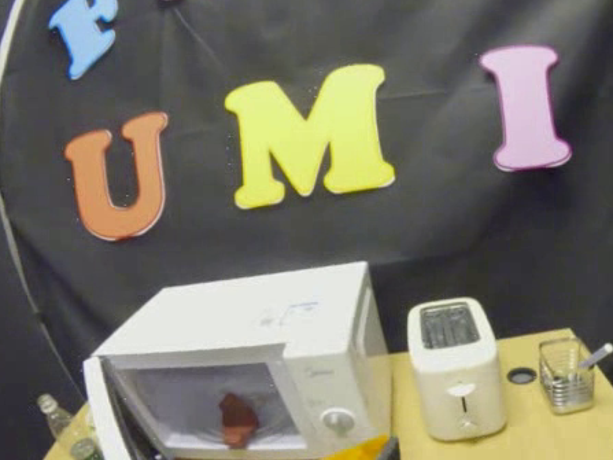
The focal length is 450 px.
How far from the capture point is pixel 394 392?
0.77m

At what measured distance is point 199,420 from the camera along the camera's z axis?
717 millimetres

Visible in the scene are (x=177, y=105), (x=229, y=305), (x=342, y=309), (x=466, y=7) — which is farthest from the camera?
(x=177, y=105)

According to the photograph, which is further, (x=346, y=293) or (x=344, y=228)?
(x=344, y=228)

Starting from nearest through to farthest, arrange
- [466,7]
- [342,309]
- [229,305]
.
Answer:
[342,309], [229,305], [466,7]

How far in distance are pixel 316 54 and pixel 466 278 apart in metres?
0.68

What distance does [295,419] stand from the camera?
552 millimetres

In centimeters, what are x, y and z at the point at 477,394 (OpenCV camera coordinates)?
(23.3, 27.1, 55.3)

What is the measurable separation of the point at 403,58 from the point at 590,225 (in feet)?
2.00

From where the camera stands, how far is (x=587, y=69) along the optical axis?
749mm

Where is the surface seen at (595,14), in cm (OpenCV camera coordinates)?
(56.0, -57.6, 70.8)

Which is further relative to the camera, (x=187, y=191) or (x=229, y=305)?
(x=187, y=191)

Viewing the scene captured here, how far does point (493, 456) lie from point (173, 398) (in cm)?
56.2

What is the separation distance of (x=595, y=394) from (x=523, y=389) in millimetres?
135

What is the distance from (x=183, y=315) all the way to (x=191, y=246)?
373mm

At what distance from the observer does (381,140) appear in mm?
937

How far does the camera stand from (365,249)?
3.230ft

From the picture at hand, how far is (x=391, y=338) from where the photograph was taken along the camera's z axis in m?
1.01

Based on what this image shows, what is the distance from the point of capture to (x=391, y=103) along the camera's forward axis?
0.92m

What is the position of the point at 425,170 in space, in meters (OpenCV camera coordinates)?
(0.252, -0.146, 0.916)

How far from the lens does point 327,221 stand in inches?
39.52

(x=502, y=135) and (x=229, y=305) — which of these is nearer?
(x=229, y=305)

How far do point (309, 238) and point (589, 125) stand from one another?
69.5 centimetres
